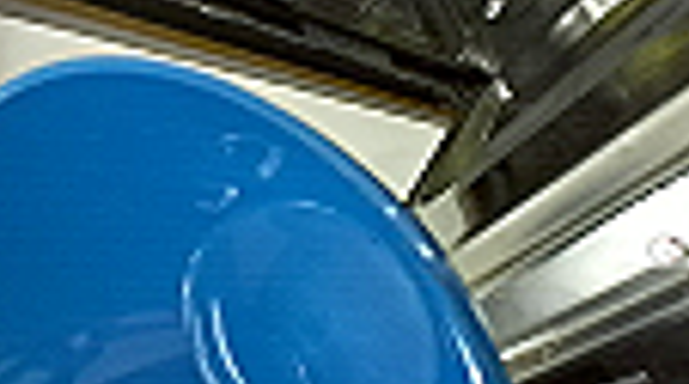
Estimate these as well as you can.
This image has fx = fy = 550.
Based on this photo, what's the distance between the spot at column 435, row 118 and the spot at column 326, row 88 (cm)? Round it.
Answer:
approx. 16 cm
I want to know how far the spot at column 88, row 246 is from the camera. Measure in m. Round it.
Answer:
approx. 0.21 m
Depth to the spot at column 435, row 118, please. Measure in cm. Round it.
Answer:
approx. 75 cm
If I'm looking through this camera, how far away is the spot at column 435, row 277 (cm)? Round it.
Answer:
approx. 9 cm
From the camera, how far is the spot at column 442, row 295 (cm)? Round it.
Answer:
approx. 9 cm
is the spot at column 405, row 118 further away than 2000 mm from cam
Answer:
no
